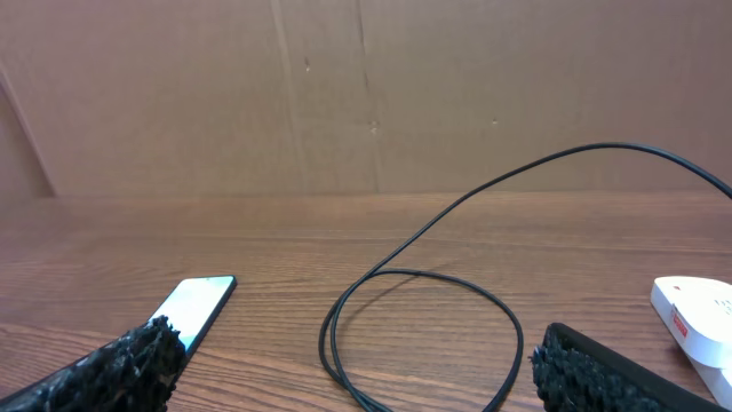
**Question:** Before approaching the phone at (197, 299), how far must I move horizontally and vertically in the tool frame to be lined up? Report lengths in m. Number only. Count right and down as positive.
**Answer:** (-0.195, 0.209)

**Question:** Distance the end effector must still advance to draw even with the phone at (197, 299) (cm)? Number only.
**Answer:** 27.3

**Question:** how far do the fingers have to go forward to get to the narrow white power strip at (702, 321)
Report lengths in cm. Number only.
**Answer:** 13.1

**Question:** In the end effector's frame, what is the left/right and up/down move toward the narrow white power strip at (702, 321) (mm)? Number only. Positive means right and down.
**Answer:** (237, 110)

